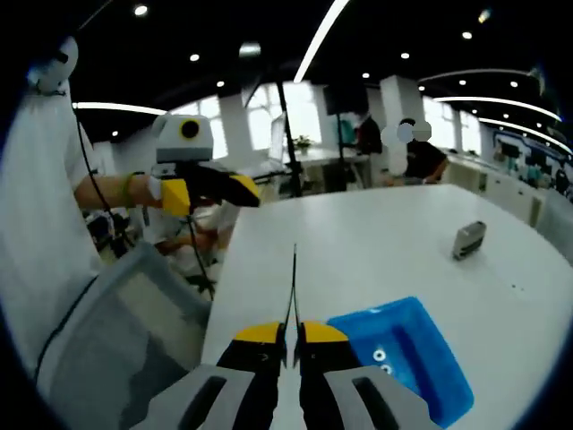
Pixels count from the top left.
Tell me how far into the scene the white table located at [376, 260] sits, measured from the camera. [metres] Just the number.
0.350
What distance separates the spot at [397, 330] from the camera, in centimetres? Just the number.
20.0
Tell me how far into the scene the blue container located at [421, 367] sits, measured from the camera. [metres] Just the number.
0.139
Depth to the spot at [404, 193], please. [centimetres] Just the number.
69.2
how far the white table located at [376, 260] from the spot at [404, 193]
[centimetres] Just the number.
51.0
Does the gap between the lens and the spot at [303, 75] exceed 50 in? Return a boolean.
True
